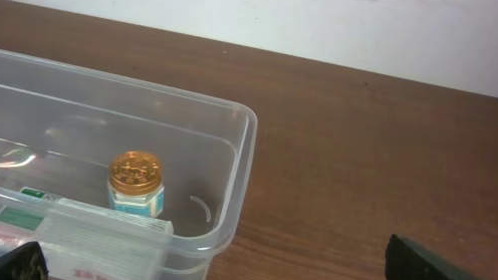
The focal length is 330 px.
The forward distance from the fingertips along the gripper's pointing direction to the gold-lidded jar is 126 millimeters.
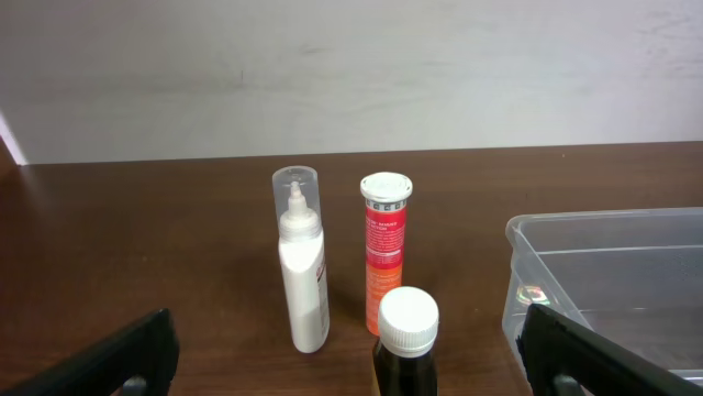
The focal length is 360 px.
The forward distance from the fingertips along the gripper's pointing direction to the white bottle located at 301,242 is 134 millimeters.
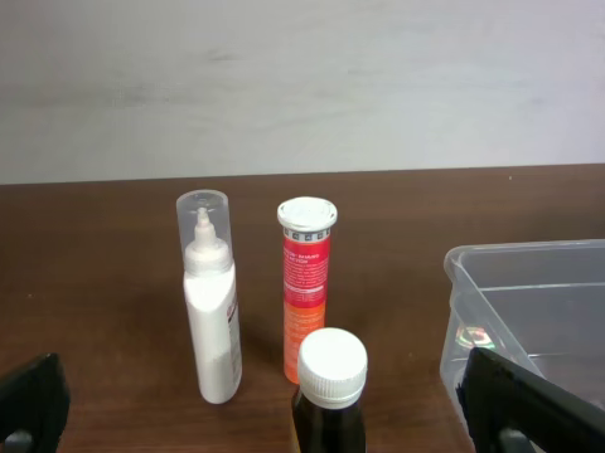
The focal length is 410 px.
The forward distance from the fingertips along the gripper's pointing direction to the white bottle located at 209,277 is 134 millimeters.
